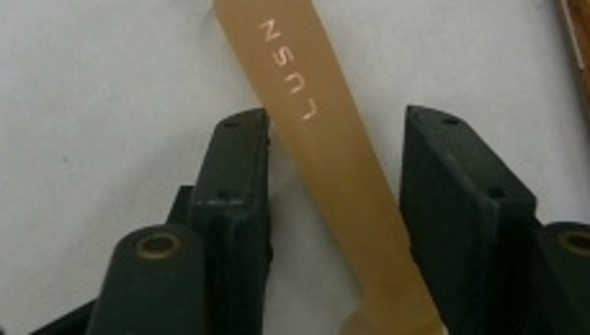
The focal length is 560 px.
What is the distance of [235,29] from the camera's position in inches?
4.21

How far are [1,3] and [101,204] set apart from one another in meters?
0.049

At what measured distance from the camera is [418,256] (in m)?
0.089

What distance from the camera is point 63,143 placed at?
112mm

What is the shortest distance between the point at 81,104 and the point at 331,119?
0.173ft

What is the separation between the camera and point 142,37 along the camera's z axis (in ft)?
0.380

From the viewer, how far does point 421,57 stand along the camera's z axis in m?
0.117

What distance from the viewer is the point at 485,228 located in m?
0.070

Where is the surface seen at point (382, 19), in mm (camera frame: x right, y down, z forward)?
(19, -32, 118)

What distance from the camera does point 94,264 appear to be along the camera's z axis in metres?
0.109

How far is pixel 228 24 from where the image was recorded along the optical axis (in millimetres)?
108

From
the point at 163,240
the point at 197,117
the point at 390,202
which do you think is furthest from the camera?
the point at 197,117

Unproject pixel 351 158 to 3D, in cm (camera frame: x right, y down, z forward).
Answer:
(0.9, -0.2, 9.2)

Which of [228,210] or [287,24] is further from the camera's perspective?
[287,24]

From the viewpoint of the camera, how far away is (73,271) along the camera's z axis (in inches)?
4.28

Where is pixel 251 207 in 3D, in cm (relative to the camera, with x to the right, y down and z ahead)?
(-0.6, 0.5, 7.1)

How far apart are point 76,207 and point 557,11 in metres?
0.109

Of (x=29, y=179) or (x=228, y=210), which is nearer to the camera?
(x=228, y=210)

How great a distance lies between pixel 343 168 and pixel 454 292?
0.027 meters

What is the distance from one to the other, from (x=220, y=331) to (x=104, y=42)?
70 millimetres

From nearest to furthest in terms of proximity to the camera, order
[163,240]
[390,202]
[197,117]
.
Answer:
[163,240], [390,202], [197,117]

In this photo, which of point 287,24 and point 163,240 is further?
point 287,24
